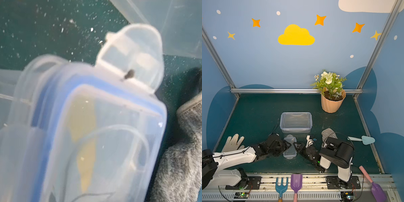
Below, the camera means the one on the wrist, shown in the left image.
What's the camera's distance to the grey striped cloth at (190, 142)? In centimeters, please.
32.0 cm
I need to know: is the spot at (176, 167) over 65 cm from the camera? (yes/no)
no
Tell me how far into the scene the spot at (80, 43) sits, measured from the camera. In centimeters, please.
14.9 cm
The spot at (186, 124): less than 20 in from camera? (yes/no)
yes
